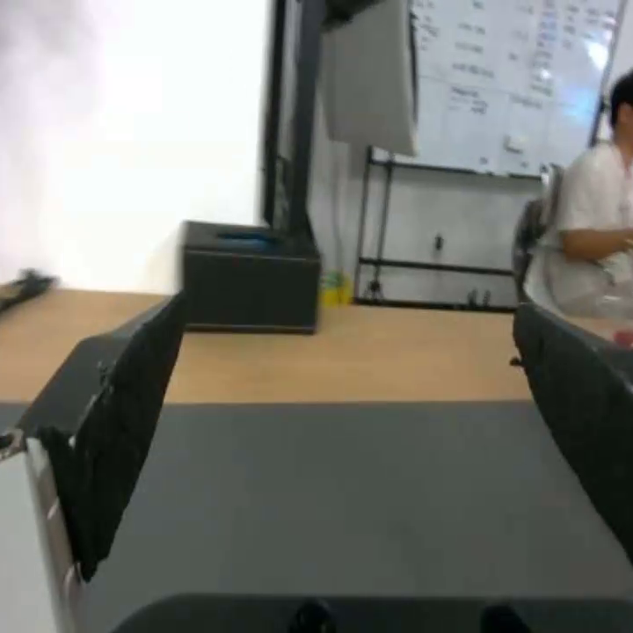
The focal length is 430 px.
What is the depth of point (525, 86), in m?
2.88
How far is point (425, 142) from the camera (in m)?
2.84
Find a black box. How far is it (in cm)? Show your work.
Location: (251, 278)
Opposite edges: (182, 275), (319, 279)
Size in the image = sqrt((319 - 182)^2 + (279 - 275)^2) = 137 px
Physical size: about 19.3 cm
Distance from the camera = focal length * physical size / size in the image = 430 * 19.3 / 137 = 60.6 cm
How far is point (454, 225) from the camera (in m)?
3.23
